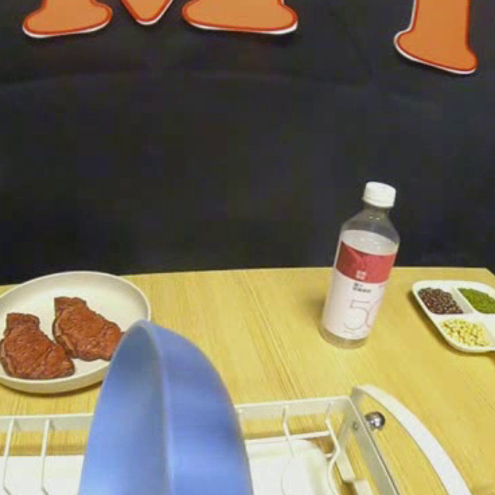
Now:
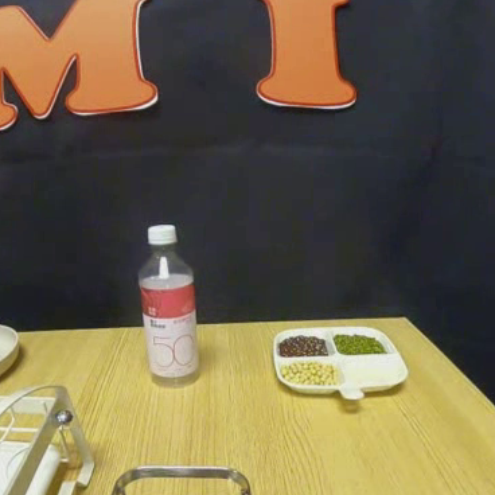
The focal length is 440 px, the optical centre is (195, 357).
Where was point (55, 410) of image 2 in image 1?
[360, 413]
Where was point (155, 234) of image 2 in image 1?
[371, 193]
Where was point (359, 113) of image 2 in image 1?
[474, 81]
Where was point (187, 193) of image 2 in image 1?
[310, 130]
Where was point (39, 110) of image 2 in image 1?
[145, 15]
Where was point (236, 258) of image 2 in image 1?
[346, 203]
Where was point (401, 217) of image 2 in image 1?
[488, 179]
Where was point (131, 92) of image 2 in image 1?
[267, 14]
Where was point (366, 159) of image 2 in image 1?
[472, 123]
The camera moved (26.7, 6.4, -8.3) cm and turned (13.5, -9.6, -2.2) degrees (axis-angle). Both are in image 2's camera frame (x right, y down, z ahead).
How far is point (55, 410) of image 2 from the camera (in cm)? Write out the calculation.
Same point in image 1: (360, 413)
Lens distortion: too large to triangulate
Estimated depth ≈ 32.3 cm
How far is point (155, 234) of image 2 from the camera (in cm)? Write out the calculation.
Same point in image 1: (371, 193)
Lens distortion: too large to triangulate
Estimated depth ≈ 42.9 cm
